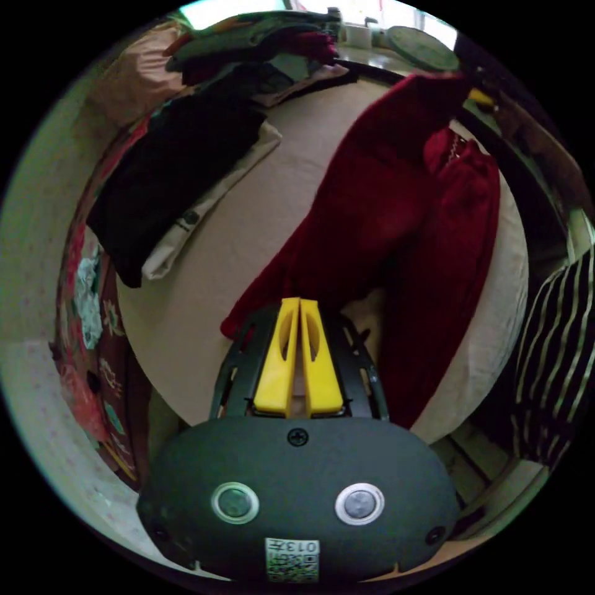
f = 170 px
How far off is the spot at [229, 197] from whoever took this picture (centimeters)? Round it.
It's about 24 cm away.
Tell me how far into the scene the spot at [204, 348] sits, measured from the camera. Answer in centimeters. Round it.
Maybe 24 cm.
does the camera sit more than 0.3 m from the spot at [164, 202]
no
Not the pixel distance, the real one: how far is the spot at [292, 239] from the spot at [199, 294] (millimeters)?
The distance is about 166 mm.
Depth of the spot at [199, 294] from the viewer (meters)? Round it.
0.24 m, roughly.
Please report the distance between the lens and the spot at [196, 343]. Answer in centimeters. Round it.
The camera is 24 cm from the spot at [196, 343].
